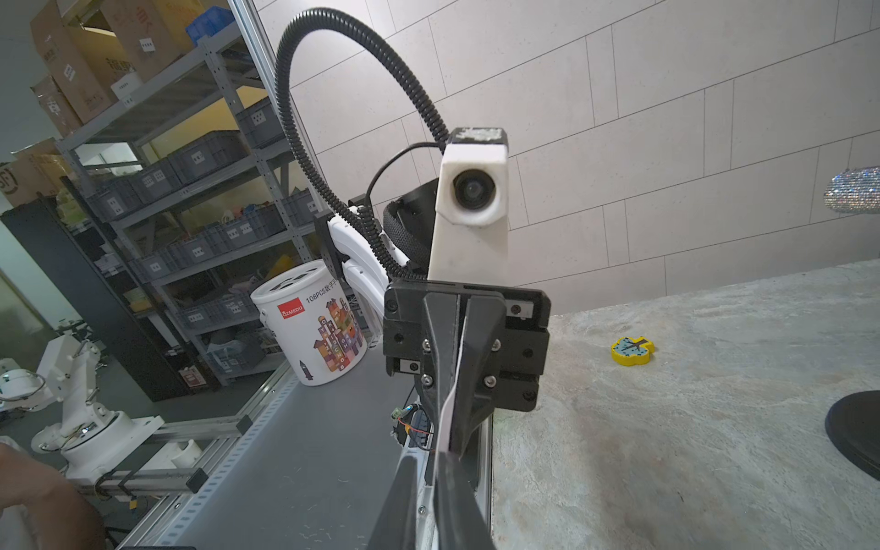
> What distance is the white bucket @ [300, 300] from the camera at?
~63.6 cm.
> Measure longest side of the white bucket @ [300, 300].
~26.5 cm.
